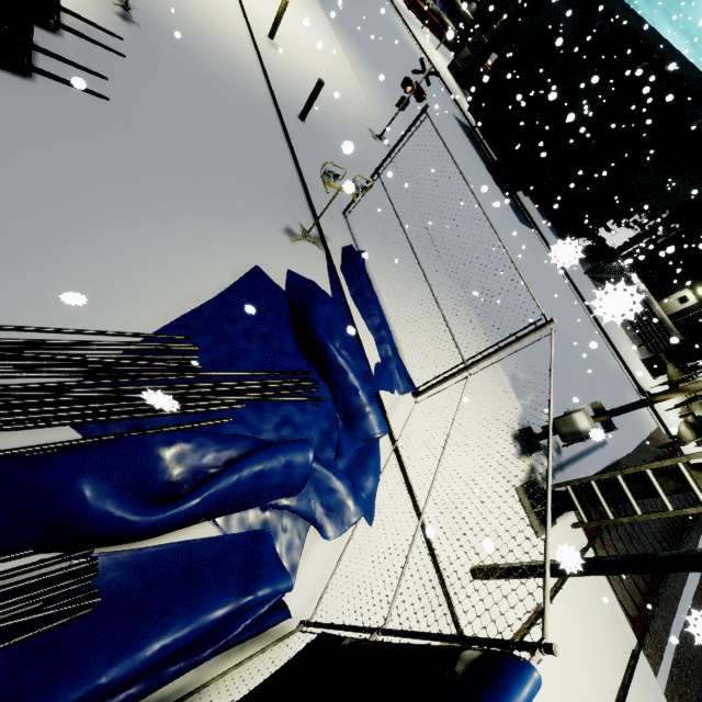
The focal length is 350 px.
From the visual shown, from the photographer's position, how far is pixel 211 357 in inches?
206

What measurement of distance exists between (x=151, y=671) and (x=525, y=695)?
3.29 metres

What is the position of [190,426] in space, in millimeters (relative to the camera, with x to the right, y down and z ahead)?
(-2049, 958, 4477)

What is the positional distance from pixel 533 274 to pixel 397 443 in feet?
52.5

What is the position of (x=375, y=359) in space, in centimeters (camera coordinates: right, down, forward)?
(51, 17, 728)

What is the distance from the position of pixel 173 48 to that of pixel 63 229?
6.80 m

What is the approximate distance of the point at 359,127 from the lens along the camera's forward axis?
13.0 m

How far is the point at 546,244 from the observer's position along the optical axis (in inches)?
940

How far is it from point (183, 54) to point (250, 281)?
691 centimetres

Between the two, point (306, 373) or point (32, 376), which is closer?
point (32, 376)

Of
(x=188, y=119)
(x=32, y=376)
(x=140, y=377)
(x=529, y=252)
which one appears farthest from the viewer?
(x=529, y=252)

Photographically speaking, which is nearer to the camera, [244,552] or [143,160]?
[244,552]

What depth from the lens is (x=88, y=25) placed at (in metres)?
7.14

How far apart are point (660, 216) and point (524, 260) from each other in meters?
20.4

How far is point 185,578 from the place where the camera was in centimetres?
367

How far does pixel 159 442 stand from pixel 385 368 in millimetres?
4399

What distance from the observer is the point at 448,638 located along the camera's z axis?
106 inches

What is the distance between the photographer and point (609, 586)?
8367 millimetres

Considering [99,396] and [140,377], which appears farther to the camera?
[140,377]

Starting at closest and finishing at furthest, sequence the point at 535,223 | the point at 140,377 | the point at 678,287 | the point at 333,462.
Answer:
1. the point at 140,377
2. the point at 333,462
3. the point at 535,223
4. the point at 678,287

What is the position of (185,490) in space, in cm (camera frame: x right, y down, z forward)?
(-196, 166, 416)

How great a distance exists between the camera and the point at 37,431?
12.1 feet

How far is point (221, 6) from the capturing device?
37.0ft
